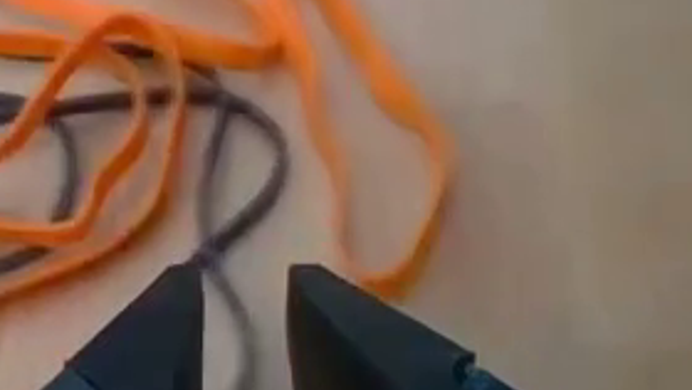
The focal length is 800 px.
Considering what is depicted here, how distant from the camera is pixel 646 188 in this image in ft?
0.49

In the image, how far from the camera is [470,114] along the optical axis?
158 millimetres

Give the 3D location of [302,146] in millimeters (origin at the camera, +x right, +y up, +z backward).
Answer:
(-9, 9, -153)

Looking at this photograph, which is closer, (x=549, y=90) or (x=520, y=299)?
(x=520, y=299)

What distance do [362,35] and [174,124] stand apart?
4.2 centimetres

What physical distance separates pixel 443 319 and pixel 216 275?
38mm

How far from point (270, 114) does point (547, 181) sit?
5.1 cm

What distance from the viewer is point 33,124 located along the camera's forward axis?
0.15 m

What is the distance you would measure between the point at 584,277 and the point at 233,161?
63 mm

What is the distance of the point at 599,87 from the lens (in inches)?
6.34

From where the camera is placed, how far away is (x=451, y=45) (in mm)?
167

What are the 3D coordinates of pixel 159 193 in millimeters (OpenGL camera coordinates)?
(-34, 0, -144)

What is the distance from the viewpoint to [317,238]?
14.3 centimetres

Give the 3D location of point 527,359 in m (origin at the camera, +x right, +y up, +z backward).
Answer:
(0.027, -0.025, -0.132)

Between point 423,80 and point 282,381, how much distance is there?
6.6cm

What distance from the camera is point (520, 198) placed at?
14.8 centimetres

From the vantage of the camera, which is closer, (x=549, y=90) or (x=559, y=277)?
(x=559, y=277)

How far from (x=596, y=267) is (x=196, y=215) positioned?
0.07m

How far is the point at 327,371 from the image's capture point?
3.59 inches

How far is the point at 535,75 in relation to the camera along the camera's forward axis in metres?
0.16
